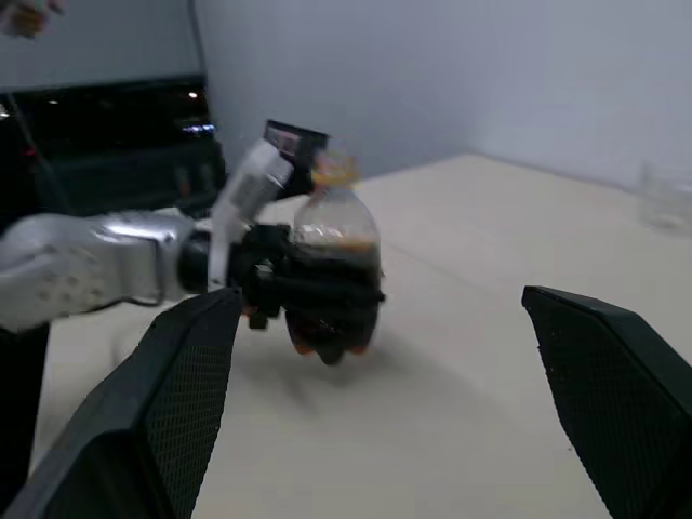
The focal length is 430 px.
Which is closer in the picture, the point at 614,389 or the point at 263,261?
the point at 614,389

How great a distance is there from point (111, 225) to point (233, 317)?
0.25m

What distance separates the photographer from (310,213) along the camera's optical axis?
28.9 cm

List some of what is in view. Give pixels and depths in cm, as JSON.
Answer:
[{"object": "dark drink", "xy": [337, 325], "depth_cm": 30.2}]

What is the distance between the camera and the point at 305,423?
30.6 centimetres

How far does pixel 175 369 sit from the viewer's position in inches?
2.58

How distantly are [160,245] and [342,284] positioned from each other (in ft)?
0.43

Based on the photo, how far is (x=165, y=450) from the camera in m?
0.06

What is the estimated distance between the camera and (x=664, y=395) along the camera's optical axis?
0.196 feet

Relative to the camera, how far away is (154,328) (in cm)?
7.2

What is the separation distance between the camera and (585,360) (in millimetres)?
78

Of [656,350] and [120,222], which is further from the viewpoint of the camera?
[120,222]

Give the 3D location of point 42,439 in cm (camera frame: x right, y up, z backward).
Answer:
(-22.5, -13.9, -31.7)

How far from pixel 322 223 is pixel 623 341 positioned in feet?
0.75

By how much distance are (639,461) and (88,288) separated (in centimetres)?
30.7

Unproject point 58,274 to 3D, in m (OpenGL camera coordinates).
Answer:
(-0.181, -0.012, -0.271)

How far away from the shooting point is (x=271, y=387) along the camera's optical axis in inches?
13.22

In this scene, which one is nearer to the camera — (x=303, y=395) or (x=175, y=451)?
(x=175, y=451)
